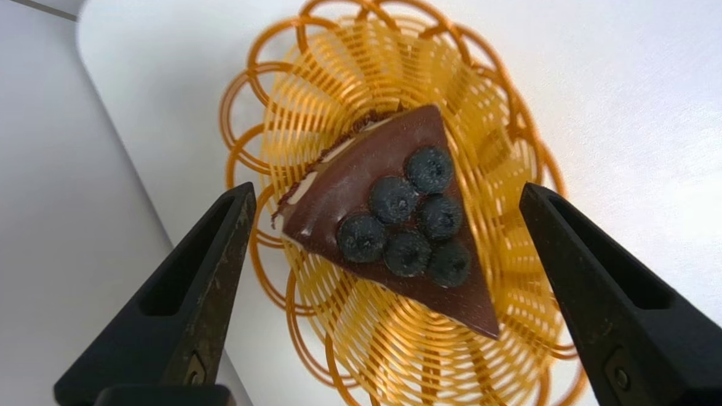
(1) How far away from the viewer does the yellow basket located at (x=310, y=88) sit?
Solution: 17.8cm.
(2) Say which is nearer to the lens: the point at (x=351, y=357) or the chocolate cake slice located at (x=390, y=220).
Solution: Going with the chocolate cake slice located at (x=390, y=220).
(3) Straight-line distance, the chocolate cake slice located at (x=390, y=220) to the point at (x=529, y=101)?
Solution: It comes to 9.9cm.
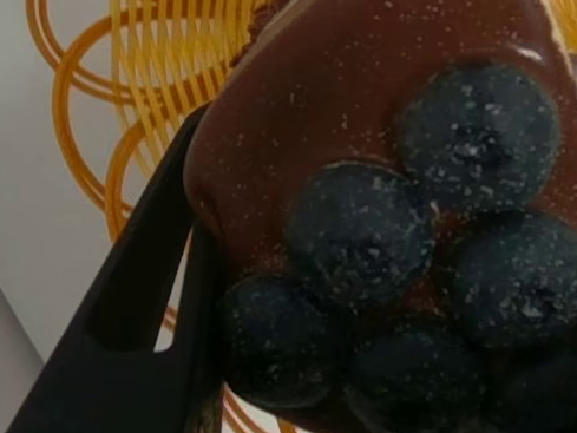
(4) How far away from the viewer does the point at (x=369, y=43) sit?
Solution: 9.1cm.
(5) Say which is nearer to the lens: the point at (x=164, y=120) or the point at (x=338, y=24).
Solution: Going with the point at (x=338, y=24).
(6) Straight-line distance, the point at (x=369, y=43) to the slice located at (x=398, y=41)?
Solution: It comes to 0.3cm.
